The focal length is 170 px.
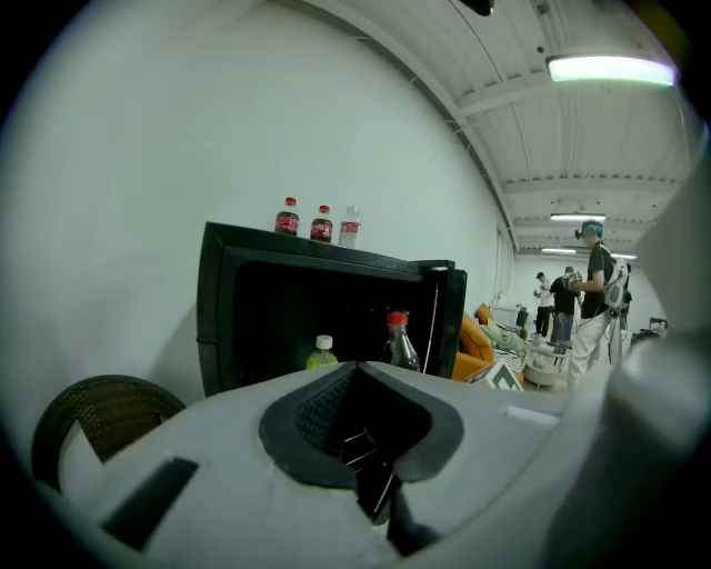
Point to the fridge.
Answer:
(267, 310)

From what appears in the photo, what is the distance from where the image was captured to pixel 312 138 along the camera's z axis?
0.541 meters

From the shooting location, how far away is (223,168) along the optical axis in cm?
38.4

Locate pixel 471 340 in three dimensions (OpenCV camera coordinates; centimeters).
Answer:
(93.3, 48.1, 116.0)

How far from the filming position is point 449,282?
0.289 metres

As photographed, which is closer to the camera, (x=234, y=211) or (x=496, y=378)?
(x=496, y=378)

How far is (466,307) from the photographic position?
5.478 ft

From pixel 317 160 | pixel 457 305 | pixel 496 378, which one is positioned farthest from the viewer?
pixel 317 160

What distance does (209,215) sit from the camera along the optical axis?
38.5 cm

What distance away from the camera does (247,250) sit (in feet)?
0.476

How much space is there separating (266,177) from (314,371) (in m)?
0.617

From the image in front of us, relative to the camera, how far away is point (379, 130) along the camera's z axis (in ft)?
2.431

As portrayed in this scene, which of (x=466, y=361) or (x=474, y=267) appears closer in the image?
(x=466, y=361)

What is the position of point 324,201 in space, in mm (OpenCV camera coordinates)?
(-120, -308, 609)

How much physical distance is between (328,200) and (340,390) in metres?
0.660

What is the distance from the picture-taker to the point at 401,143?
2.793 feet

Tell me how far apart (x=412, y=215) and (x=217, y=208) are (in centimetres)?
95.1

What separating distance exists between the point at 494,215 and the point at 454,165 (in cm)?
202.9
